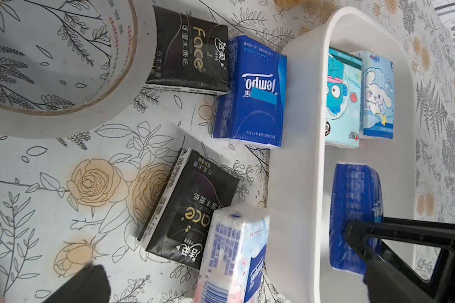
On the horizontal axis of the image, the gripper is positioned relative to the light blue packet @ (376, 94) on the left.
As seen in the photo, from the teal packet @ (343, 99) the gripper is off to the left.
